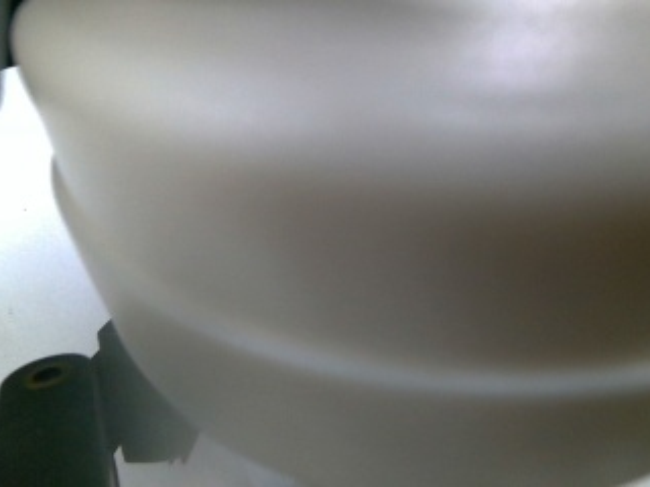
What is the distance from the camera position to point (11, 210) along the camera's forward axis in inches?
8.52

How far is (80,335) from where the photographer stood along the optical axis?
0.524 feet

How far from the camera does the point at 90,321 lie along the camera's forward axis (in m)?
0.16

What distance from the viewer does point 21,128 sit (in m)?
0.28

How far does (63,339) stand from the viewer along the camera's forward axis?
0.520 ft

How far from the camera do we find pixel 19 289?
0.581ft
